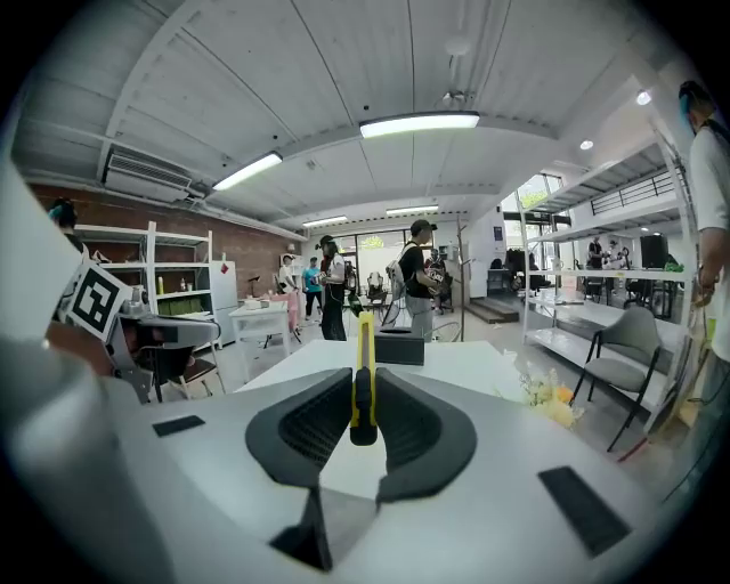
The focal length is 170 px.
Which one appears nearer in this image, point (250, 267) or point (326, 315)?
point (326, 315)

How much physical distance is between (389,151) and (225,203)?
338.8 cm

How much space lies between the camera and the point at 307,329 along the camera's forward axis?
3.420 m

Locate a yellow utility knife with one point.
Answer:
(363, 363)

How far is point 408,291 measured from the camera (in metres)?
1.528

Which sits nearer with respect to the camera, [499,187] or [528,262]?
[528,262]

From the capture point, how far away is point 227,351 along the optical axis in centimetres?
220.4

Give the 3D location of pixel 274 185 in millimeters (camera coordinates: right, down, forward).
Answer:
(-1704, -1885, 2616)

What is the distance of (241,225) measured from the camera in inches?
133.43

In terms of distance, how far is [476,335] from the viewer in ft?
8.229

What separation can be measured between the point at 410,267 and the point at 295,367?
1204 mm

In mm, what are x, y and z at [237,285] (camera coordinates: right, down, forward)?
(-2963, -84, 3366)

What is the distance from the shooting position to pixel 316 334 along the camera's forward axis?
3.079m

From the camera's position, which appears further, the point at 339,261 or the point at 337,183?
the point at 337,183

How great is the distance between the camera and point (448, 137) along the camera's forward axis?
1714 millimetres

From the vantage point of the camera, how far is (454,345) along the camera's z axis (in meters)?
0.627

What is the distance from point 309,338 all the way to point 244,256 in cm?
258.3

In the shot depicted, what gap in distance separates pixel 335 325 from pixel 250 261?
124.74 inches
